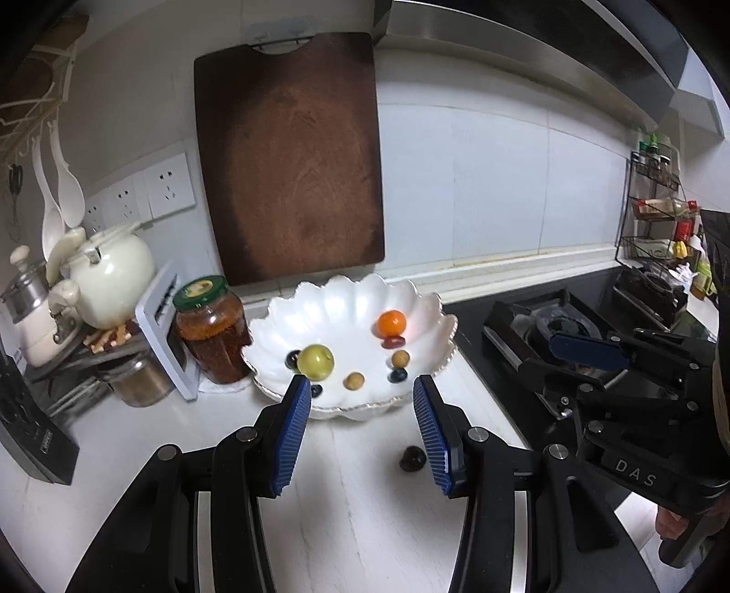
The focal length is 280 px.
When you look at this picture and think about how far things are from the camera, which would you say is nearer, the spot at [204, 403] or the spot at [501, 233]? The spot at [204, 403]
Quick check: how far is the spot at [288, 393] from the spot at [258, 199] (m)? 0.350 m
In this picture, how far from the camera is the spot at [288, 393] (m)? 0.105 m
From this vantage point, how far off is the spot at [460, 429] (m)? 0.083 m
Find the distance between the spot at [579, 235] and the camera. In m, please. 0.579 m
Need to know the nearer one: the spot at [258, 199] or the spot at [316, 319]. The spot at [258, 199]
